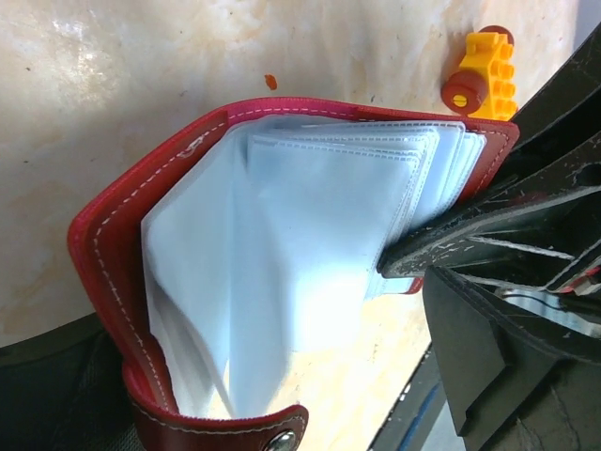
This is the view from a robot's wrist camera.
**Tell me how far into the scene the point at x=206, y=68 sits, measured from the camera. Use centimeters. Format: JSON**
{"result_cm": 13.9}

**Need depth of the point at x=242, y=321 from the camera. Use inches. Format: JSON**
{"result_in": 5.5}

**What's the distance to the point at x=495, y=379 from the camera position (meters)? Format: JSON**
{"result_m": 0.093}

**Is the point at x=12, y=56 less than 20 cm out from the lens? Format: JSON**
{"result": true}

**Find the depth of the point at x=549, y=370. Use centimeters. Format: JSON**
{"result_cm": 7.3}

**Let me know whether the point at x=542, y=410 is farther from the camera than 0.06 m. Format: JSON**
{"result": true}

